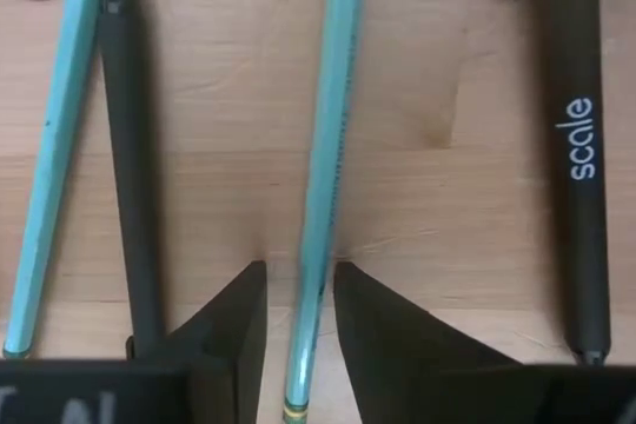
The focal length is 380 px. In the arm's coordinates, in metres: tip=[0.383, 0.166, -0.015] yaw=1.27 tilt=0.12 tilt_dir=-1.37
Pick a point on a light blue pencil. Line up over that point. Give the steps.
Light blue pencil: at (319, 201)
Where the gripper would land: (304, 274)
Gap right in the image ≈ 0.002 m
Gap up in the image ≈ 0.026 m
Image right, in the arm's axes = (cos(yaw), sin(yaw)) = (cos(1.27), sin(1.27)) = (0.296, 0.955)
Image up, in the arm's axes = (-sin(yaw), cos(yaw)) = (-0.955, 0.296)
Move = gap right * image right + gap up * image up = 0.002 * (0.296, 0.955) + 0.026 * (-0.955, 0.296) = (-0.024, 0.010) m
Target = tip + move = (0.383, 0.166) + (-0.024, 0.010) = (0.359, 0.176) m
Length of the move = sqrt((-0.024)^2 + 0.010^2) = 0.026 m
Already lined up (within 0.02 m)? 0.026 >= 0.02, so no
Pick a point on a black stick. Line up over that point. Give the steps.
Black stick: at (128, 165)
Where the gripper would land: (304, 274)
Gap right in the image ≈ -0.042 m
Gap up in the image ≈ 0.034 m
Image right, in the arm's axes = (cos(yaw), sin(yaw)) = (cos(1.27), sin(1.27)) = (0.296, 0.955)
Image up, in the arm's axes = (-sin(yaw), cos(yaw)) = (-0.955, 0.296)
Move = gap right * image right + gap up * image up = -0.042 * (0.296, 0.955) + 0.034 * (-0.955, 0.296) = (-0.045, -0.030) m
Target = tip + move = (0.383, 0.166) + (-0.045, -0.030) = (0.338, 0.136) m
Length of the move = sqrt((-0.045)^2 + (-0.030)^2) = 0.054 m
Already lined up (within 0.02 m)? 0.054 >= 0.02, so no
